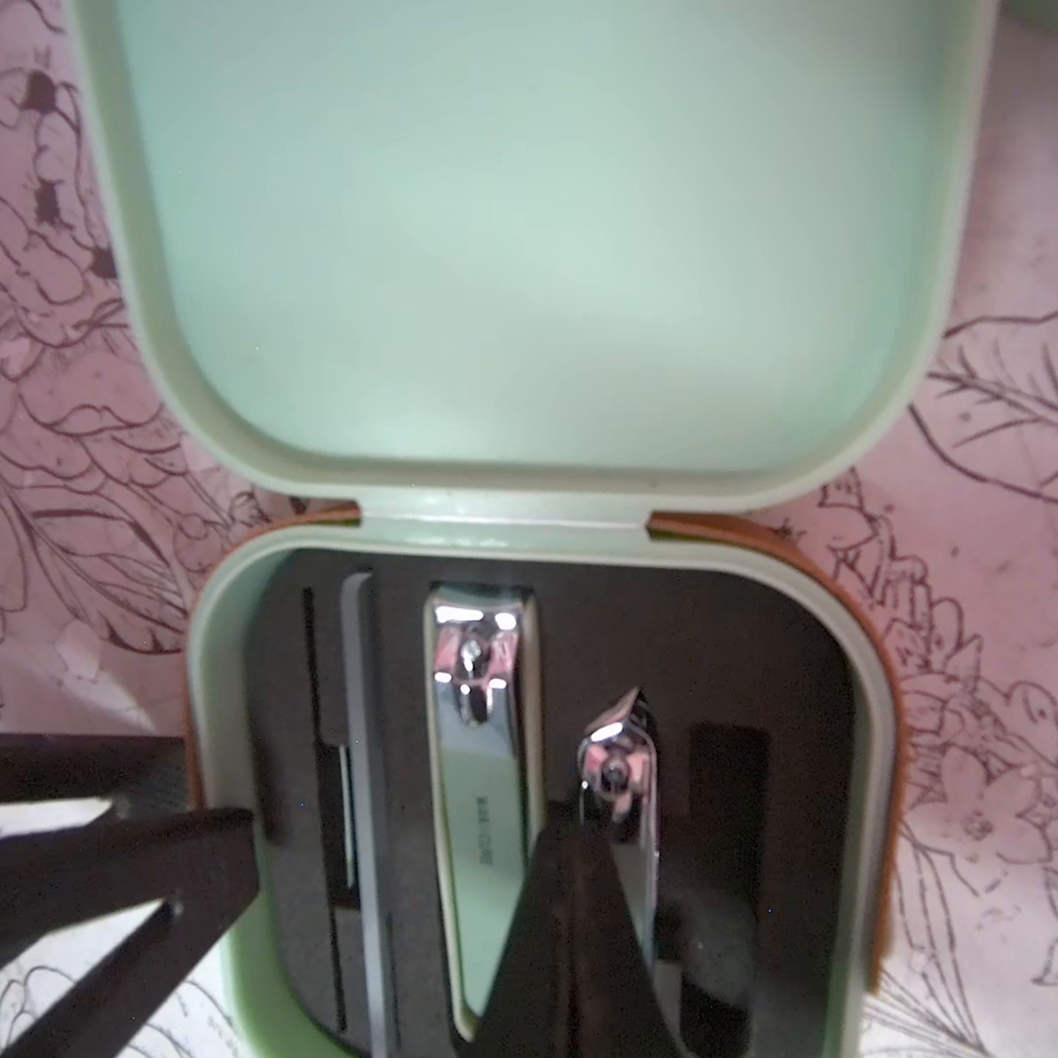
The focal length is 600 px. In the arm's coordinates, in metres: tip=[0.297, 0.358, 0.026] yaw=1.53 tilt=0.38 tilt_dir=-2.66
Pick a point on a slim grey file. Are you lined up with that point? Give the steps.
Slim grey file: pixel (362, 736)
Spot straight below the gripper: (588, 803)
Gap right in the image ≈ -0.035 m
Gap up in the image ≈ 0.017 m
Image right, in the arm's axes = (cos(yaw), sin(yaw)) = (cos(1.53), sin(1.53)) = (0.041, 0.999)
Image up, in the arm's axes = (-sin(yaw), cos(yaw)) = (-0.999, 0.041)
Move = gap right × image right + gap up × image up = -0.035 × (0.041, 0.999) + 0.017 × (-0.999, 0.041) = (-0.018, -0.034) m
Target = tip + move = (0.297, 0.358) + (-0.018, -0.034) = (0.279, 0.324) m
Distance to move = √((-0.018)² + (-0.034)²) = 0.038 m
Lined up (within 0.02 m)? 0.038 ≥ 0.02, so no
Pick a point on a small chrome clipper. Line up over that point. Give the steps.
Small chrome clipper: pixel (620, 764)
Spot straight below the gripper: (588, 803)
Gap right in the image ≈ 0.007 m
Gap up in the image ≈ 0.015 m
Image right, in the arm's axes = (cos(yaw), sin(yaw)) = (cos(1.53), sin(1.53)) = (0.041, 0.999)
Image up, in the arm's axes = (-sin(yaw), cos(yaw)) = (-0.999, 0.041)
Move = gap right × image right + gap up × image up = 0.007 × (0.041, 0.999) + 0.015 × (-0.999, 0.041) = (-0.015, 0.008) m
Target = tip + move = (0.297, 0.358) + (-0.015, 0.008) = (0.282, 0.366) m
Distance to move = √((-0.015)² + 0.008²) = 0.017 m
Lined up before the move (within 0.02 m)? 0.017 < 0.02, so yes
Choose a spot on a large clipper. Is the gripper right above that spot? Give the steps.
Large clipper: pixel (483, 736)
Spot straight below the gripper: (588, 803)
Gap right in the image ≈ -0.014 m
Gap up in the image ≈ 0.019 m
Image right, in the arm's axes = (cos(yaw), sin(yaw)) = (cos(1.53), sin(1.53)) = (0.041, 0.999)
Image up, in the arm's axes = (-sin(yaw), cos(yaw)) = (-0.999, 0.041)
Move = gap right × image right + gap up × image up = -0.014 × (0.041, 0.999) + 0.019 × (-0.999, 0.041) = (-0.020, -0.013) m
Target = tip + move = (0.297, 0.358) + (-0.020, -0.013) = (0.277, 0.345) m
Distance to move = √((-0.020)² + (-0.013)²) = 0.024 m
Lined up (within 0.02 m)? 0.024 ≥ 0.02, so no
